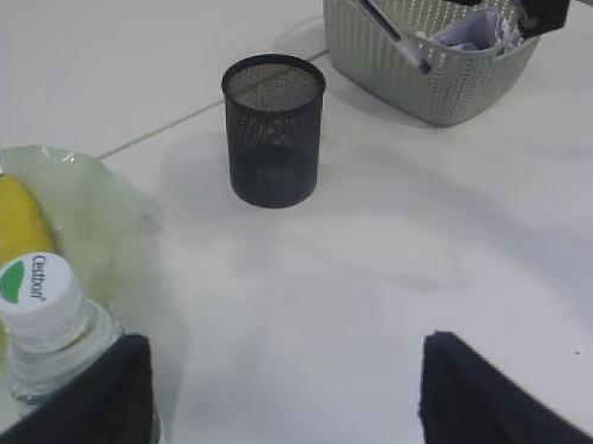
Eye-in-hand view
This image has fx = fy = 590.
### I want to know how far the bottle cap is from the camera. (in centimeters)
22.5 centimetres.

### Range to the spot at pixel column 452, row 309 in centimeters?
44.6 centimetres.

